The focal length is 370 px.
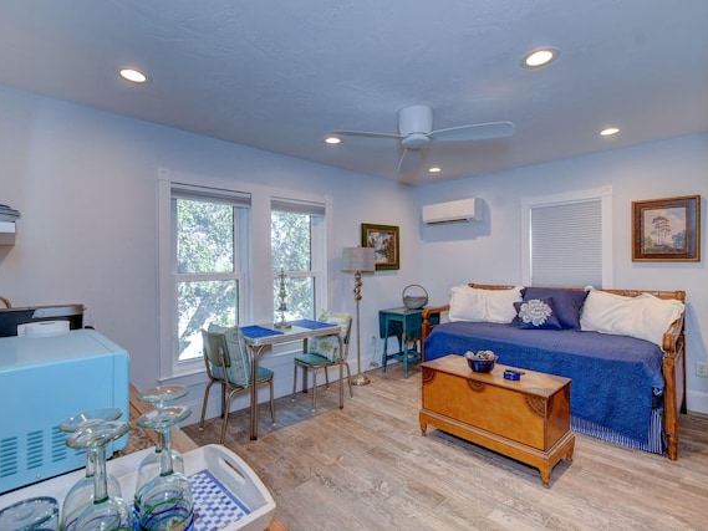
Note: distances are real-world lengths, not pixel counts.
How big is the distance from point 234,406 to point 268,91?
2.58 meters

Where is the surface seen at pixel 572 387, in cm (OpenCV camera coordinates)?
(165, 92, 281)

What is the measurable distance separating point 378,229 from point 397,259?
505 millimetres

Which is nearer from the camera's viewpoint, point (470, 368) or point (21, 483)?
point (21, 483)

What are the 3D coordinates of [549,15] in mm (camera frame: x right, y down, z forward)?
(858, -1098, 1636)

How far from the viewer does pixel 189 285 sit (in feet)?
10.5

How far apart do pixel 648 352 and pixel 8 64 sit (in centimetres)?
437

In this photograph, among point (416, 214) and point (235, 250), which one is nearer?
point (235, 250)

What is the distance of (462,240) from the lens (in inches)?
186

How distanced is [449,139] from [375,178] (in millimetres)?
2226

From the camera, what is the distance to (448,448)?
2.62 meters

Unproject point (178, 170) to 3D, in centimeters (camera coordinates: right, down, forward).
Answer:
(-141, -76, 300)

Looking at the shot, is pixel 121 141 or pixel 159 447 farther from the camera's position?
pixel 121 141

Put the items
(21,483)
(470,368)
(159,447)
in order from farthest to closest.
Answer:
(470,368), (21,483), (159,447)

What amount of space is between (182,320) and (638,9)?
11.4 feet

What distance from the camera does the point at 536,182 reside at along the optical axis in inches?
161

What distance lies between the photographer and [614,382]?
103 inches

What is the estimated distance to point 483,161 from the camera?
391 cm

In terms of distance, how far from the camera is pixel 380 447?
2658mm

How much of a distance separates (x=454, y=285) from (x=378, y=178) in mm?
1669

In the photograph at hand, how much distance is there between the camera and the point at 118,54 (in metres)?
1.91

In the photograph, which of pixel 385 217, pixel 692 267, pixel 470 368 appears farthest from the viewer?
pixel 385 217

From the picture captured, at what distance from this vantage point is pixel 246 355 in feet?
9.03
